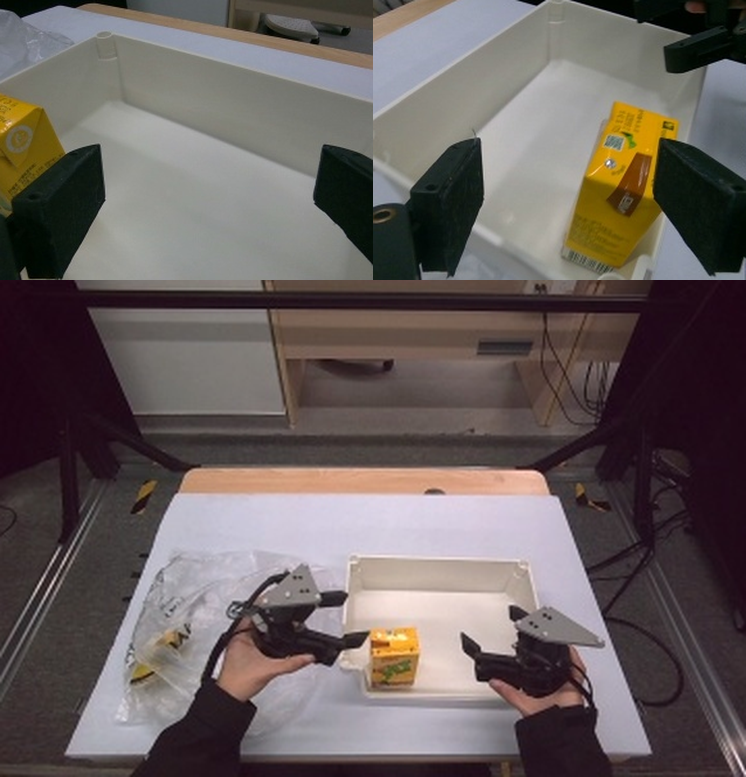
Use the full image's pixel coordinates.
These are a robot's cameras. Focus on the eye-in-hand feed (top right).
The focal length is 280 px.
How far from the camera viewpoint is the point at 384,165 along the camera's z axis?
6.11 inches

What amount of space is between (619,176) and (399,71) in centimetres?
32.1

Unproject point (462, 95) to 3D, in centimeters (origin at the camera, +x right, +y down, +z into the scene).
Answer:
(-8.9, -4.0, 24.8)

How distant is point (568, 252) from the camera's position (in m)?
0.203

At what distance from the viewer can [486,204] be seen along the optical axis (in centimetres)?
23.1

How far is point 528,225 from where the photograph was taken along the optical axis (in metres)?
0.224

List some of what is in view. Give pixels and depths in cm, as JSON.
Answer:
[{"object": "tray", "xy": [460, 96], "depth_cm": 24.7}, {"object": "carton", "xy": [617, 193], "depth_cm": 14.7}]

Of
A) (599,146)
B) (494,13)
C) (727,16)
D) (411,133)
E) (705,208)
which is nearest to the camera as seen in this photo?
(705,208)

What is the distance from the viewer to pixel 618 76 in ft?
1.214

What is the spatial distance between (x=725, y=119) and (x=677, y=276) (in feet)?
0.692

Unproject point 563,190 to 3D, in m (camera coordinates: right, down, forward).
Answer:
(0.003, 0.046, 0.251)

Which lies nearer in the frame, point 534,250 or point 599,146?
point 599,146

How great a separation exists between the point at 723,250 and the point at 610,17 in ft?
1.019

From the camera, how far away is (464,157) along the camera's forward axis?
0.273 ft

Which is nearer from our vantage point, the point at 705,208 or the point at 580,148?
the point at 705,208

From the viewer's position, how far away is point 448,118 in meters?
0.241

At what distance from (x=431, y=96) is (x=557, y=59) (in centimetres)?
21.2

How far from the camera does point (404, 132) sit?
203 millimetres
